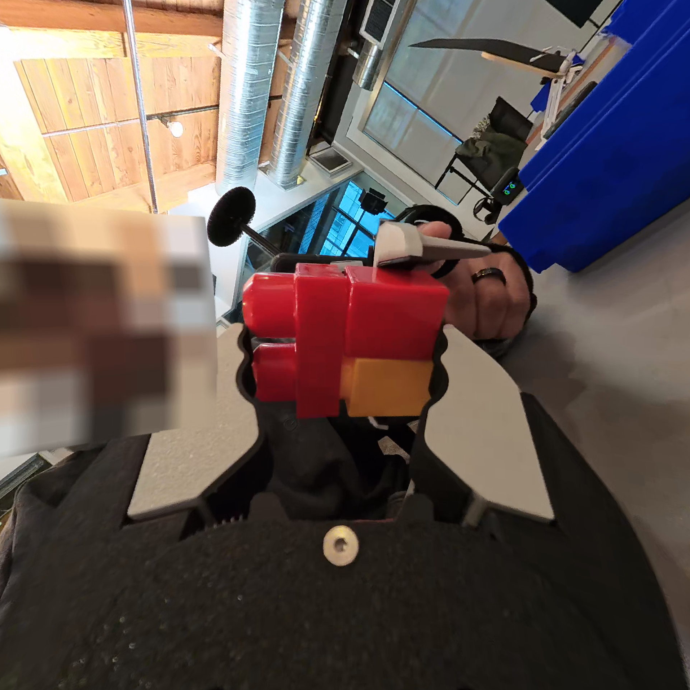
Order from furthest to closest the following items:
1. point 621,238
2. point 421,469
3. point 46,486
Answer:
point 46,486 > point 621,238 > point 421,469

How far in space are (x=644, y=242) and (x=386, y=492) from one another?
0.446m

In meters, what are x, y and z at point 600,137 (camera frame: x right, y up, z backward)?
(0.208, 0.169, -0.238)

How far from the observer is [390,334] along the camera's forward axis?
0.386 ft

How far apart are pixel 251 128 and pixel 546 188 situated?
338.7 centimetres

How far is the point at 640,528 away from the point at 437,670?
15.8cm

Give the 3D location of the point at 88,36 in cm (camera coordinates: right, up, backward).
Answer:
(-152.7, 183.3, -172.6)

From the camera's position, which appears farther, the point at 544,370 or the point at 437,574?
the point at 544,370

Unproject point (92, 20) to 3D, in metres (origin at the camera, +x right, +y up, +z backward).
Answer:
(-1.537, 1.973, -1.768)

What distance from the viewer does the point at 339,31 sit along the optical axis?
3363 mm

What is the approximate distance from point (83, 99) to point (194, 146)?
1.166 metres

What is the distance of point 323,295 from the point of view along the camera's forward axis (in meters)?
0.110

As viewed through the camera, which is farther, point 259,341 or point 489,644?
point 259,341

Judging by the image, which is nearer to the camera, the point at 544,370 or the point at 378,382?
the point at 378,382

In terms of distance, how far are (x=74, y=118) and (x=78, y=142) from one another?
0.175m

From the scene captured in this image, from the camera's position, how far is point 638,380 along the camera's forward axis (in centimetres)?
17.8

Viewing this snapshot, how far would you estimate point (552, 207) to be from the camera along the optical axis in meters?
0.282

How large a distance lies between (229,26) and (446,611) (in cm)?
339.1

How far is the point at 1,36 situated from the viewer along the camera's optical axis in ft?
4.264

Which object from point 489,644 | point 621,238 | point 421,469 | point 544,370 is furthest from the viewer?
point 621,238

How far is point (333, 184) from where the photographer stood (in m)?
4.326

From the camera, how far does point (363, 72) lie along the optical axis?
372.6cm

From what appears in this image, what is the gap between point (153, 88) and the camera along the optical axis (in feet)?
8.184
